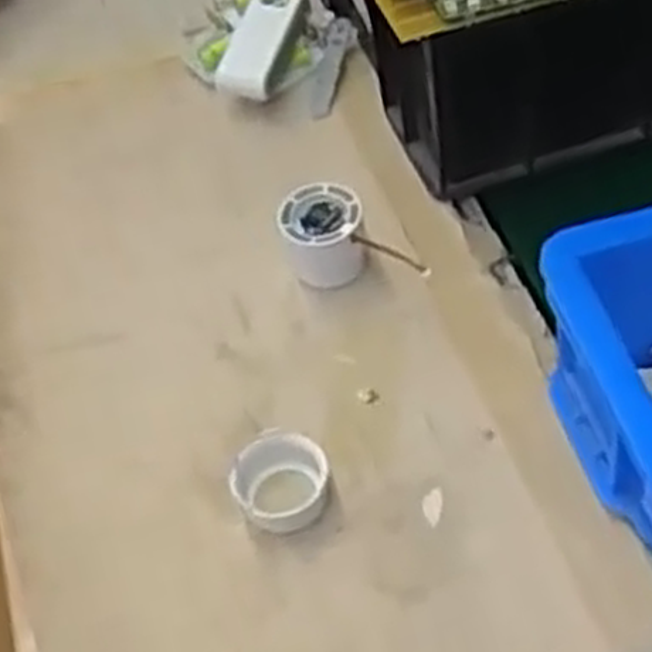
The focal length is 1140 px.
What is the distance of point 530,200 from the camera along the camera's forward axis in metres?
0.79

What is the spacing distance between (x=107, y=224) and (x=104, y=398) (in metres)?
0.15

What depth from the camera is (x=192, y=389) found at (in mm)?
709

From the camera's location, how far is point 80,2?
988mm

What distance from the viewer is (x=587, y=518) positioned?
618 millimetres

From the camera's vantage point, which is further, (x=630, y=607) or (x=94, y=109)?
(x=94, y=109)

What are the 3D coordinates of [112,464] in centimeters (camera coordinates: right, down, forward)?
(-12.3, 8.1, 68.1)

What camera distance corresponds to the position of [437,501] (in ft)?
2.12

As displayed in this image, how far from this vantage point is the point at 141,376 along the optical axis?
28.48 inches

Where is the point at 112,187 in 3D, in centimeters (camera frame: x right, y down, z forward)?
(-15.0, -9.8, 83.2)

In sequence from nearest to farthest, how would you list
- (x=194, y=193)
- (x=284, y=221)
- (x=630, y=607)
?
1. (x=630, y=607)
2. (x=284, y=221)
3. (x=194, y=193)

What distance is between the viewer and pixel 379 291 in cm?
74.3

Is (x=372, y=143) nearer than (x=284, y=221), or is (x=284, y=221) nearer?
(x=284, y=221)

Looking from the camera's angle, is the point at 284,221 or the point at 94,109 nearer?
the point at 284,221

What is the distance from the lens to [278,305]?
74.2 cm

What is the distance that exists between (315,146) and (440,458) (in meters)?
0.28

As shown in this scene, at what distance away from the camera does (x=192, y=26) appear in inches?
36.85

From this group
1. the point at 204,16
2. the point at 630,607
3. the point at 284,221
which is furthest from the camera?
the point at 204,16

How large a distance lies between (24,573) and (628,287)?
1.201ft

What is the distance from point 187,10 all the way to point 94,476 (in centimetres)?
44.2

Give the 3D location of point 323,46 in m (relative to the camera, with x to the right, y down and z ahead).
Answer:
(0.000, -0.217, 0.890)

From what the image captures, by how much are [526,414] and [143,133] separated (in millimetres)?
376

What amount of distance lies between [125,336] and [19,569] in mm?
168
